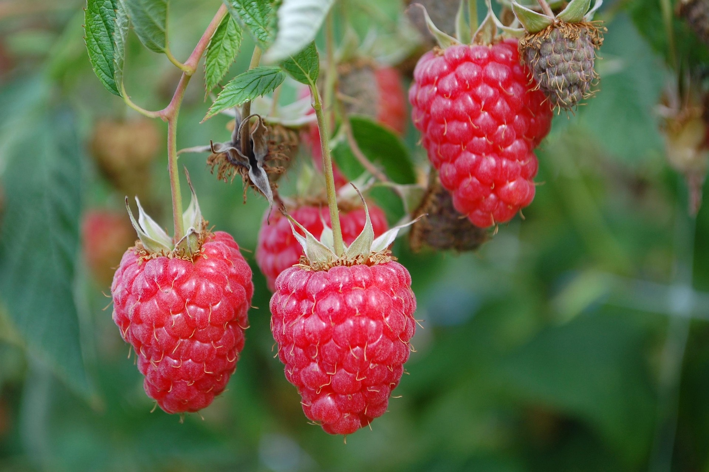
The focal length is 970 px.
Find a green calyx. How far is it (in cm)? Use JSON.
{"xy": [352, 252], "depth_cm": 13.9}
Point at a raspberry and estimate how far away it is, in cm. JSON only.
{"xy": [480, 127], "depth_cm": 14.1}
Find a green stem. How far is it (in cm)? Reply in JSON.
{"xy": [328, 172], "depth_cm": 13.3}
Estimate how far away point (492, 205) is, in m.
0.144
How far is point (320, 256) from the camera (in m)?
0.138
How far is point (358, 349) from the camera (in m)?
0.132
